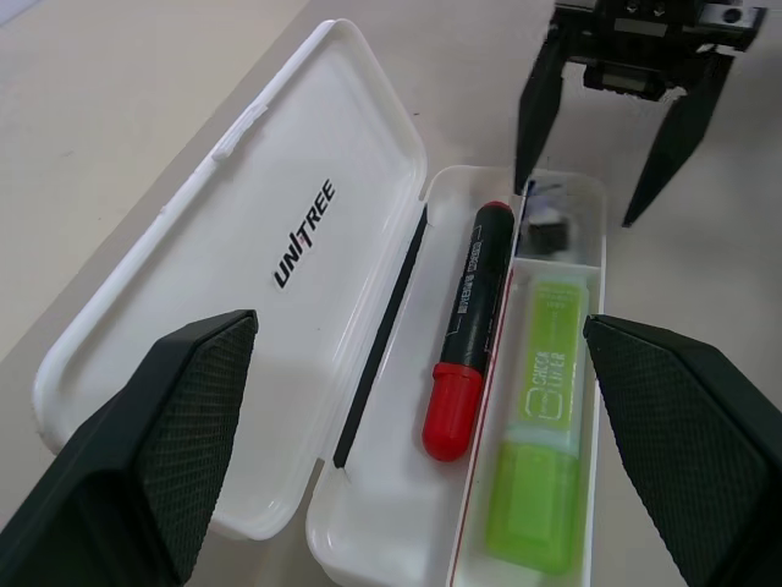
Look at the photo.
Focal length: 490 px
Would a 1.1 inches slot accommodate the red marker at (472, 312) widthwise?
Yes.

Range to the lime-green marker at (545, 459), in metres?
Approximately 0.160 metres.

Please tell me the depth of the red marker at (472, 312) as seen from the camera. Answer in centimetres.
Approximately 20.2 centimetres.

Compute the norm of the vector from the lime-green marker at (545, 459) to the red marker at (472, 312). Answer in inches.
Approximately 2.6 inches.

